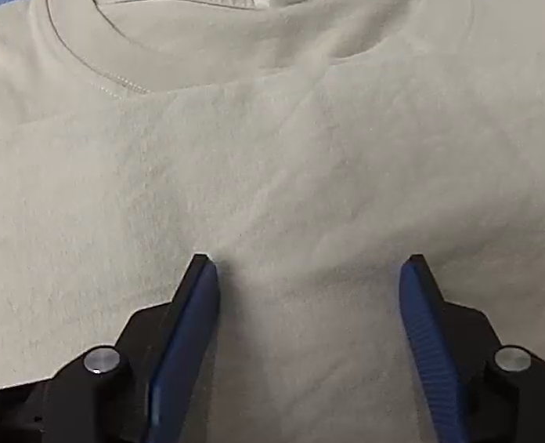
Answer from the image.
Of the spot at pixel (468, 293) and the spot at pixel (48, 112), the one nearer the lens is the spot at pixel (468, 293).
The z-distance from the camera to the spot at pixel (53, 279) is 11.4 centimetres.
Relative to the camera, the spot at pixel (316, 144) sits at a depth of 13.7 centimetres.
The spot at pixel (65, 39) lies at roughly 15.8 centimetres from the camera.
